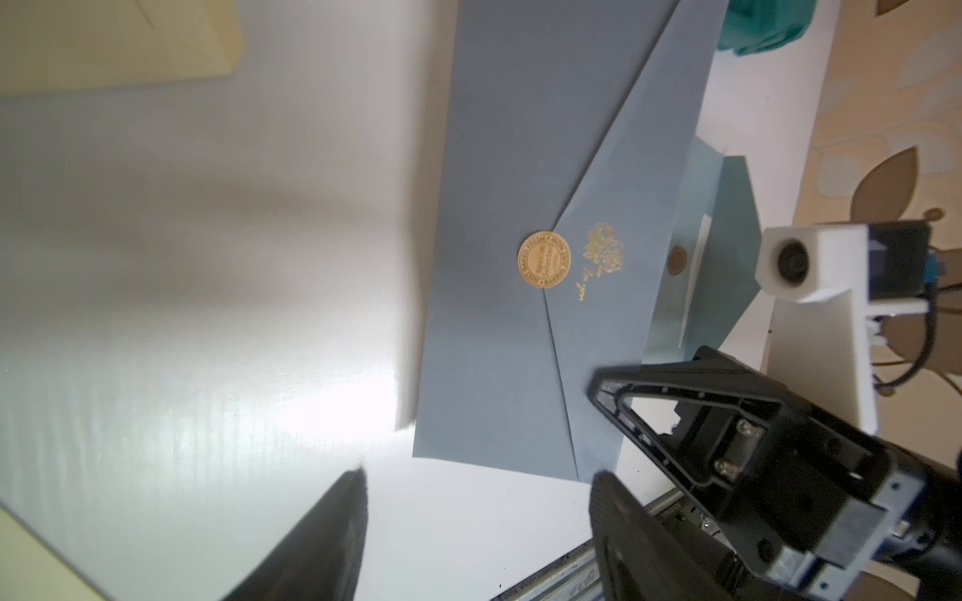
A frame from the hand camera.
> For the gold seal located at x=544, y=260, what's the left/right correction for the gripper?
Right: 3.1 cm
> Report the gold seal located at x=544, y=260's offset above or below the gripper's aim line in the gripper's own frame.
Up: 3.0 cm
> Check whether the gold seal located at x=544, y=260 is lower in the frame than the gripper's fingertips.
No
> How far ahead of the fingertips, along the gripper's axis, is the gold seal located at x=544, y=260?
9.2 cm
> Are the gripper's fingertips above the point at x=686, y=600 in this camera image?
Yes
